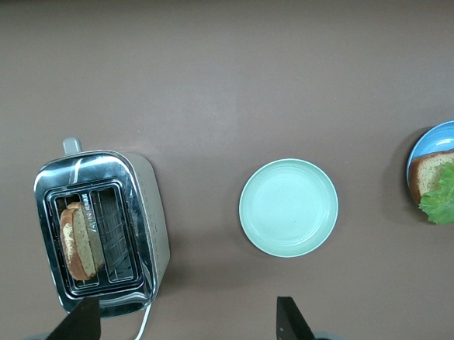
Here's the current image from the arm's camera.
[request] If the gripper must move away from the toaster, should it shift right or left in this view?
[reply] Right
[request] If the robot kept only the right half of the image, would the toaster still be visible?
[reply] No
